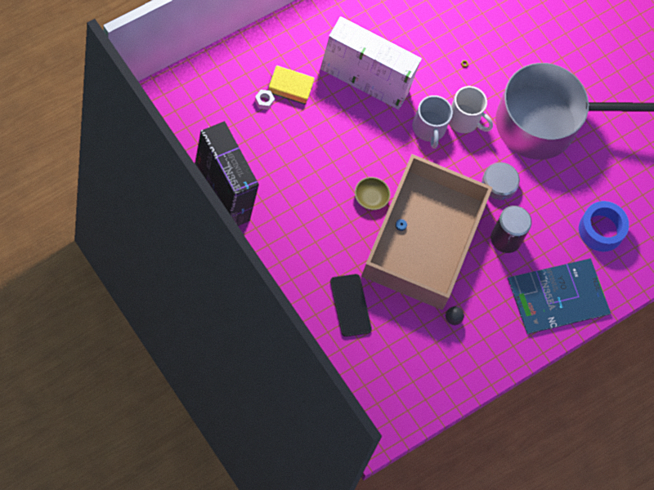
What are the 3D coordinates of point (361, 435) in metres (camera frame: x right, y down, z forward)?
(0.070, 0.387, 4.131)

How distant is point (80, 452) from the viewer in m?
5.21

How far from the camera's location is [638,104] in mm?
4741

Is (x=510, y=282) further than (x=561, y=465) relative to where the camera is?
No

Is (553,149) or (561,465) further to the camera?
(561,465)

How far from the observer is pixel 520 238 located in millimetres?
4615

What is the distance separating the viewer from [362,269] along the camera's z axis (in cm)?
462.8

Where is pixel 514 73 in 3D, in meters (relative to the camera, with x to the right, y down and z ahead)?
(0.437, -0.401, 4.753)

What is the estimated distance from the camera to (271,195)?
15.324ft

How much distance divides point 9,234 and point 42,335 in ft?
0.98

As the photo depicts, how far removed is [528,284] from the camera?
15.287 feet

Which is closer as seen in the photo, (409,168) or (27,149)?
(409,168)

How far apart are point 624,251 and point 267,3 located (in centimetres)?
101.6

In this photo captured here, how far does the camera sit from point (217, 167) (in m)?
4.48

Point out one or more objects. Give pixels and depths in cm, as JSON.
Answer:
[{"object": "can", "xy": [511, 229], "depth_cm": 459.7}, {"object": "box", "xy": [227, 171], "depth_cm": 445.8}]

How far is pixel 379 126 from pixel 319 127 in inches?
5.65

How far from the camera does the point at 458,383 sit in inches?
179.12

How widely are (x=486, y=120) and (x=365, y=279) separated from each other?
480 millimetres
